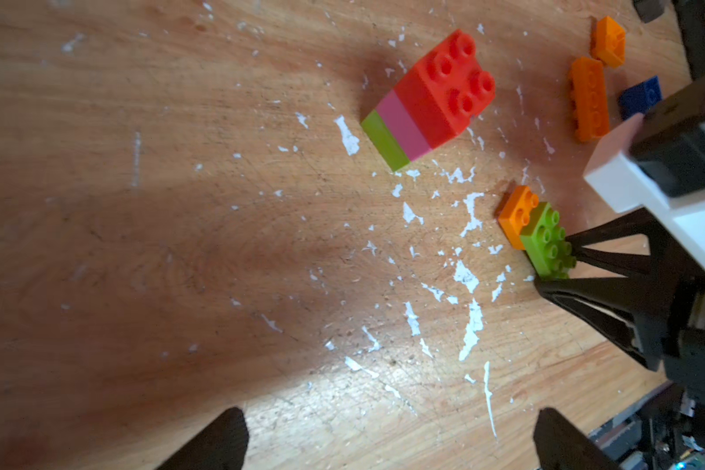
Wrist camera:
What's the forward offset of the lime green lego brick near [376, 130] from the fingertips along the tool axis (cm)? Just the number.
10.9
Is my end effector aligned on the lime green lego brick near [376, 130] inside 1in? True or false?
False
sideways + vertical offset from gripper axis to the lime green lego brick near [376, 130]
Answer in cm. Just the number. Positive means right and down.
[-0.6, -7.2]
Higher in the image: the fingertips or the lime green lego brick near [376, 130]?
The lime green lego brick near [376, 130]
